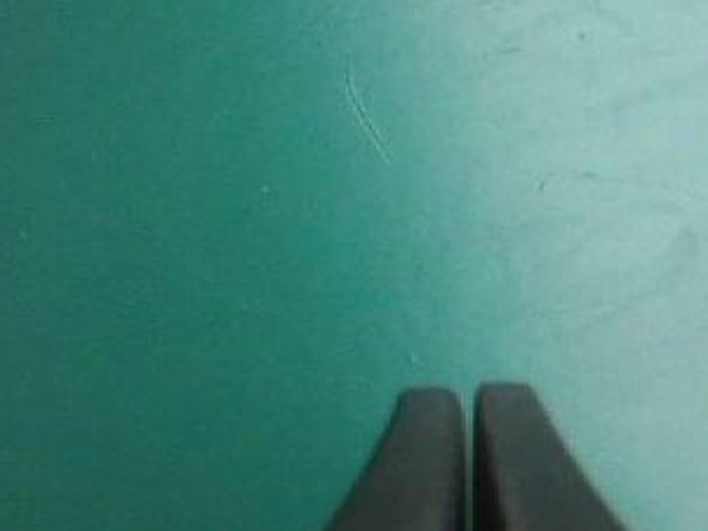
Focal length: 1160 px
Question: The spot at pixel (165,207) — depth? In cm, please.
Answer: 23.3 centimeters.

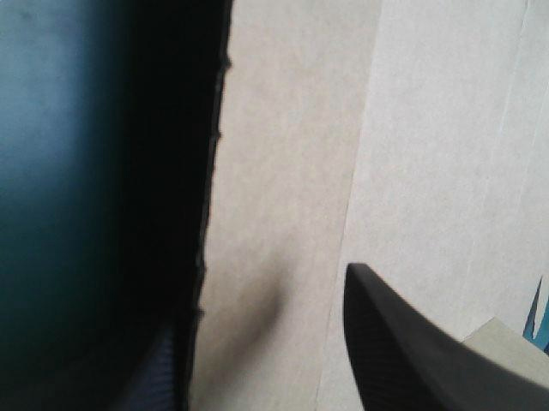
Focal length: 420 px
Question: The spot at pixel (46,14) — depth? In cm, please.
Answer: 7.8 centimeters.

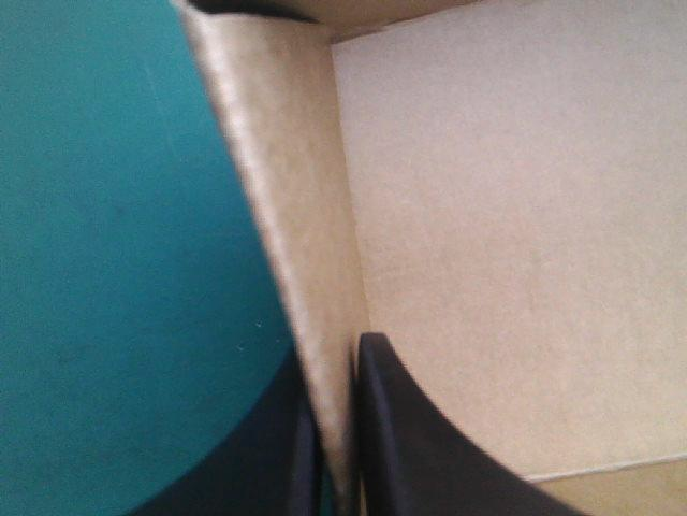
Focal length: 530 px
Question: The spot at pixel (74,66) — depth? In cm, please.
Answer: 22.4 centimeters.

